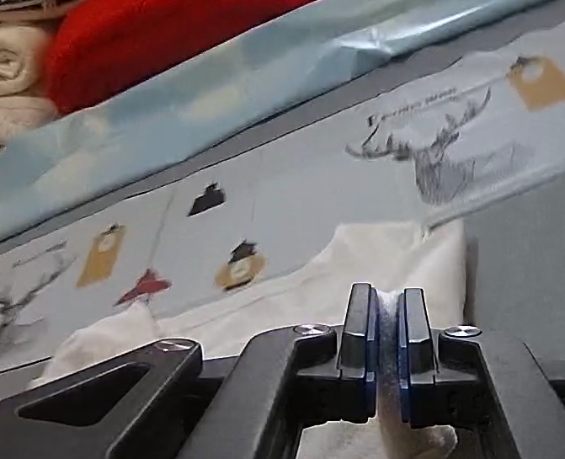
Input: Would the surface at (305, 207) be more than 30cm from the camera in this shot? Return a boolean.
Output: true
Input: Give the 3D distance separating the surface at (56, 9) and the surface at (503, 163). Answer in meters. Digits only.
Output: 1.003
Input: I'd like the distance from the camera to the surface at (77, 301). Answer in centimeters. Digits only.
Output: 79.4
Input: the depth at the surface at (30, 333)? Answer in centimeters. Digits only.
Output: 78.1
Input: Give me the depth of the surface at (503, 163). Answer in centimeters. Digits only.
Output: 60.2
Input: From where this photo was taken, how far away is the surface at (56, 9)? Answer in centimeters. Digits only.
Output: 120.9
